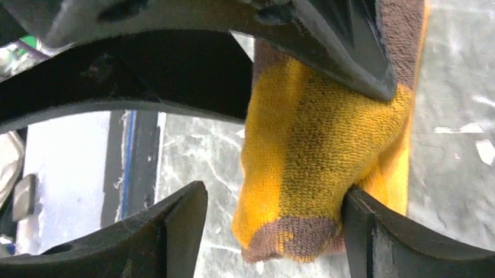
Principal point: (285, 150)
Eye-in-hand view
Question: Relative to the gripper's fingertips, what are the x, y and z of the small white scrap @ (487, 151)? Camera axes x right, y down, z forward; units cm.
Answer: 8.5, -1.8, -1.9

